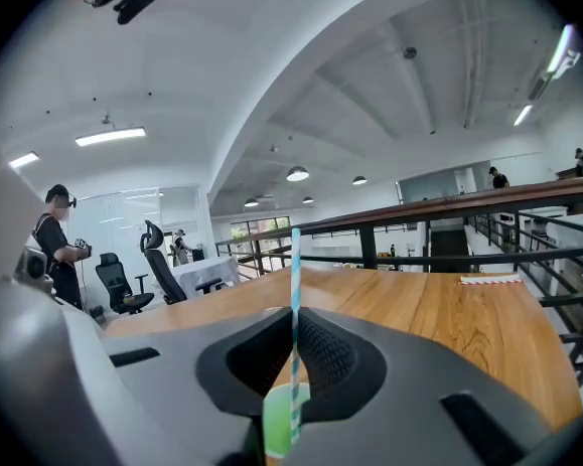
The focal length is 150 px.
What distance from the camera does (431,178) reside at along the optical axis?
443.6 centimetres

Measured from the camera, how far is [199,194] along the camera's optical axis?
323.8cm

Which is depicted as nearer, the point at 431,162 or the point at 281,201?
the point at 431,162

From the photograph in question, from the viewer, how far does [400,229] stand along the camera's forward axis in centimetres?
570.1

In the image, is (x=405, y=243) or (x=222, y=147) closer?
(x=222, y=147)

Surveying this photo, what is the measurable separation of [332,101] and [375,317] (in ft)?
13.906

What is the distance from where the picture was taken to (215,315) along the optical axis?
0.428 m

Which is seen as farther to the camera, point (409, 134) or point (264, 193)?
point (264, 193)

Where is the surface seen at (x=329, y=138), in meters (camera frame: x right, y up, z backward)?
(1.223, 3.119, -4.441)

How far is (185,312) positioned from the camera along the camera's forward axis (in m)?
0.465

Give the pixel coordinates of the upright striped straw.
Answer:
(295, 275)

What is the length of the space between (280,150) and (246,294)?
509.5 cm

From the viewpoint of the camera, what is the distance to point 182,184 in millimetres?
2997

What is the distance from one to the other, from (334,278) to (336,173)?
7466mm

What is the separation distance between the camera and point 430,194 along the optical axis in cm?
457.5

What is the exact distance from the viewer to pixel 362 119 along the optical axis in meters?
3.526

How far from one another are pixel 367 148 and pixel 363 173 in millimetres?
1169

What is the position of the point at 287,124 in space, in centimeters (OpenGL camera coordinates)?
(-13.3, 287.1, -353.5)
